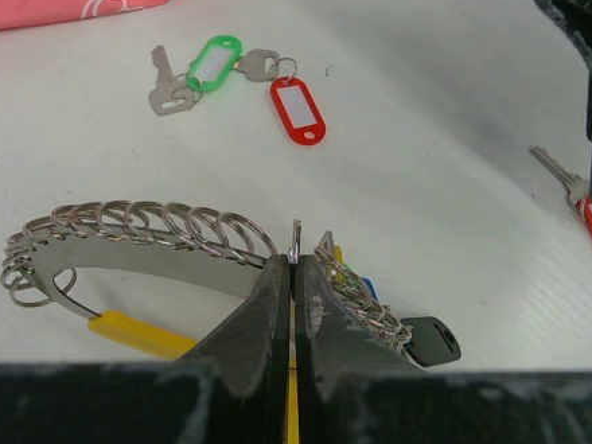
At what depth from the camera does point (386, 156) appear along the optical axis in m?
0.28

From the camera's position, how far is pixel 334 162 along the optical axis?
0.921 ft

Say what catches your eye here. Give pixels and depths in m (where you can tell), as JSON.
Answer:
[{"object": "green tag", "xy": [215, 65], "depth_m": 0.305}, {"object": "red tag", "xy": [296, 108], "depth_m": 0.293}, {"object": "keyring", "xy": [139, 229]}, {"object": "black fob", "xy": [436, 341], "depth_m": 0.234}]

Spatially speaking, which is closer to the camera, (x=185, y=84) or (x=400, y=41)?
(x=185, y=84)

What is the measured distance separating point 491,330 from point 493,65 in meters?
0.17

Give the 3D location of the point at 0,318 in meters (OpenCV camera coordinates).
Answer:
(-0.132, 0.043, 0.235)

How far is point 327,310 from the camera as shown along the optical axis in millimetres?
102

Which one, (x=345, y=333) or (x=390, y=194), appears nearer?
(x=345, y=333)

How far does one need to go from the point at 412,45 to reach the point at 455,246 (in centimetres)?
13.7

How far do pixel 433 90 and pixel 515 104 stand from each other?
0.161ft

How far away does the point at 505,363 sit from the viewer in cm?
23.6

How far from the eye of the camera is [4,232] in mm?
254

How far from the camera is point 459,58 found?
319mm

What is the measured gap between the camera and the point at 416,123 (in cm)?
29.5

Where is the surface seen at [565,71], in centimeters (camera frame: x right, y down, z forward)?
(16.8, -9.3, 31.8)

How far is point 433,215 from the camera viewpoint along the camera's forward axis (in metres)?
0.27

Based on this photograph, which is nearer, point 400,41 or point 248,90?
point 248,90

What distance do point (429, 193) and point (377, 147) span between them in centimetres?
3.8
